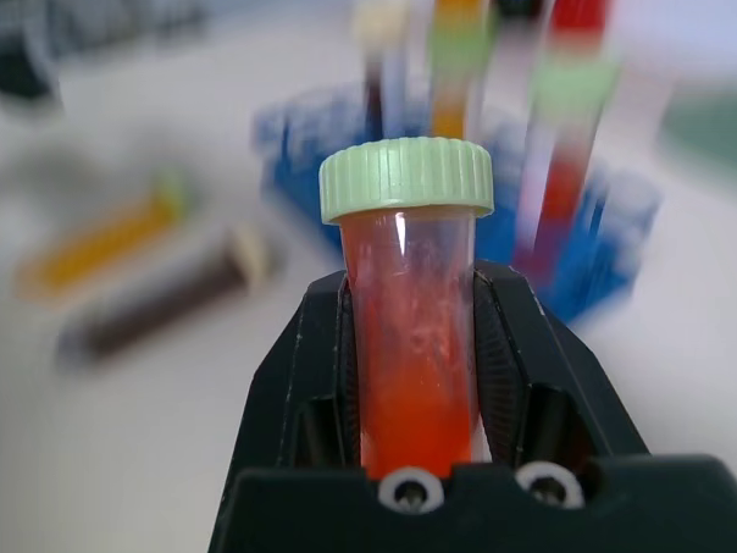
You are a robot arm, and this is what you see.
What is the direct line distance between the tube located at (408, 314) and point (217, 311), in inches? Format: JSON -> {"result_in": 7.8}
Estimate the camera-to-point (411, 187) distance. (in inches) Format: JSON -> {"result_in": 3.3}
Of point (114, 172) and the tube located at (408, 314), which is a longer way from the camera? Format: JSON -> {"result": "point (114, 172)"}
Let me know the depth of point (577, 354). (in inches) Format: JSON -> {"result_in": 2.8}
